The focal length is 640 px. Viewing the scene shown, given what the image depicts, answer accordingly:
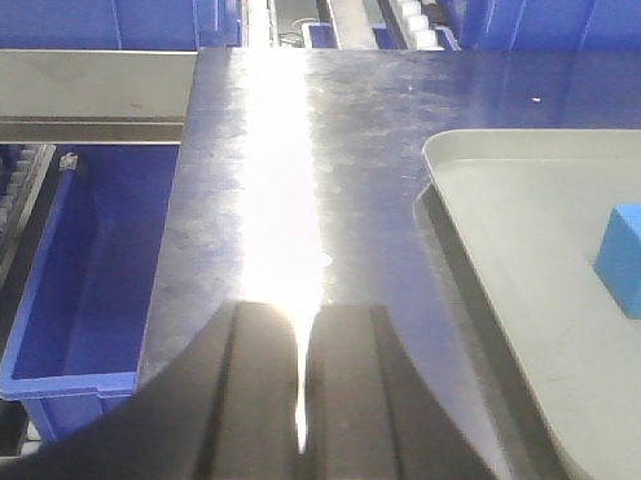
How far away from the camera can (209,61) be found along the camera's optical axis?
1.658 feet

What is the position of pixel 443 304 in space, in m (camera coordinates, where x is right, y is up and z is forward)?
(0.054, -0.028, 0.289)

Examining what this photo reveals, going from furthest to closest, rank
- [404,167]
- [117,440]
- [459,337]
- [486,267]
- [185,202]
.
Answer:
[404,167]
[185,202]
[486,267]
[459,337]
[117,440]

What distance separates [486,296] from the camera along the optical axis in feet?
0.967

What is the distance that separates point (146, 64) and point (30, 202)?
0.776m

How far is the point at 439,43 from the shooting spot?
647 mm

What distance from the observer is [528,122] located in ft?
1.469

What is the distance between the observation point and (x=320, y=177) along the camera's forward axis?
373 millimetres

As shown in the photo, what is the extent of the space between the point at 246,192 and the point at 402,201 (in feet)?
0.283

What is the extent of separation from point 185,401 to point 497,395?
0.186m

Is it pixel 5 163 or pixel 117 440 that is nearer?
pixel 117 440

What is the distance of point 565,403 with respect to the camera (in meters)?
0.245

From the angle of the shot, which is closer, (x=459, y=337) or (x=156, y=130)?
(x=459, y=337)

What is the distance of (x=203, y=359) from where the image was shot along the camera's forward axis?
0.098 metres

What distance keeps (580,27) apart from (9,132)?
524 mm

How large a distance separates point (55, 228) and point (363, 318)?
878 millimetres

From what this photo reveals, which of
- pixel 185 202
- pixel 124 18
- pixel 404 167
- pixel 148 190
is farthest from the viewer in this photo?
pixel 148 190

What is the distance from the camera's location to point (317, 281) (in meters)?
0.299

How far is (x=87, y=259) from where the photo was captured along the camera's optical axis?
3.467ft

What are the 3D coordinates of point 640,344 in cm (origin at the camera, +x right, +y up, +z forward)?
(12.8, -4.2, 27.0)

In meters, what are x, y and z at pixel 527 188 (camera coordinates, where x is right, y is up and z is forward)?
(0.116, 0.029, 0.366)

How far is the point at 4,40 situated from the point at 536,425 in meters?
0.509
